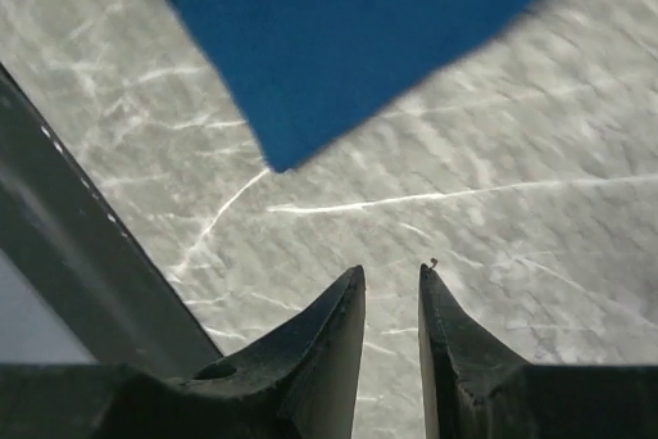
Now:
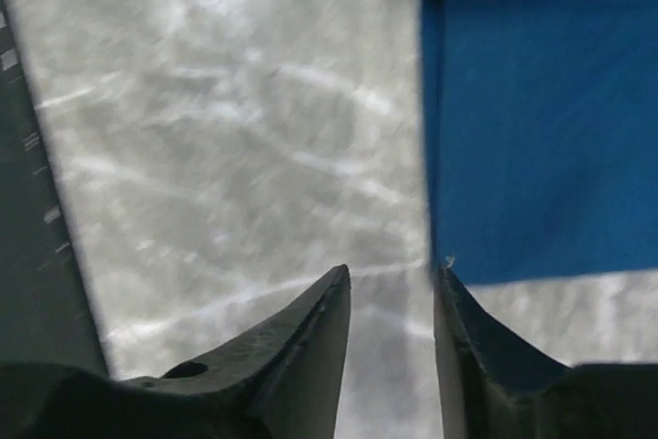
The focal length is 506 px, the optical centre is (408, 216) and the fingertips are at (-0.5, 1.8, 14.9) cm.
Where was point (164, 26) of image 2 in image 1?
[90, 92]
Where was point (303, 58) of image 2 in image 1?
[143, 68]
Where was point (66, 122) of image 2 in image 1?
[90, 167]
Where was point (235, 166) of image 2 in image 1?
[156, 150]
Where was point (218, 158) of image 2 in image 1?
[148, 150]
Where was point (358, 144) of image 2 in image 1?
[196, 102]
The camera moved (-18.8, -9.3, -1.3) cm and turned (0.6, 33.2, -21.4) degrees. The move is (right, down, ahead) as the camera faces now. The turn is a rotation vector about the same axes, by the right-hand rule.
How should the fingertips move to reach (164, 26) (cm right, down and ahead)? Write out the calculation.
Same point in image 1: (90, 92)
Lens distortion: small
Without the rotation = (90, 92) rotated by (-0.6, -33.2, 21.4) degrees = (-484, -299)
Shift in x = -484 − 164 = -648 px
Pixels from centre = -484 − 408 = -892 px
Depth = (focal length × move right − pixels from centre × move ahead) / shift = (506 × (-18.8) − (-892) × (-1.3)) / (-648) = (-9512.8 − 1159.6) / (-648) = -10672.4 / (-648) = 16.5 cm
Right of the camera = (x − centre x) × depth / focal length = (164 − 408) × 16.5 / 506 = -8.0 cm
Down from the camera = (y − centre y) × depth / focal length = (26 − 216) × 16.5 / 506 = -6.2 cm
Offset = (right, down, depth) − fingertips = (-8.0, -6.2, 16.5) − (-0.5, 1.8, 14.9) = (-7.5, -8.0, 1.6) cm
Between the fingers? no
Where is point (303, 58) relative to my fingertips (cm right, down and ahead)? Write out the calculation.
Same point in image 1: (143, 68)
Lens distortion: small
Without the rotation = (143, 68) rotated by (-0.6, -33.2, 21.4) degrees = (-310, -253)
Shift in x = -310 − 303 = -613 px
Pixels from centre = -310 − 408 = -718 px
Depth = (focal length × move right − pixels from centre × move ahead) / shift = (506 × (-18.8) − (-718) × (-1.3)) / (-613) = (-9512.8 − 933.4) / (-613) = -10446.2 / (-613) = 17.0 cm
Right of the camera = (x − centre x) × depth / focal length = (303 − 408) × 17.0 / 506 = -3.5 cm
Down from the camera = (y − centre y) × depth / focal length = (58 − 216) × 17.0 / 506 = -5.3 cm
Offset = (right, down, depth) − fingertips = (-3.5, -5.3, 17.0) − (-0.5, 1.8, 14.9) = (-3.0, -7.1, 2.1) cm
Between the fingers? no
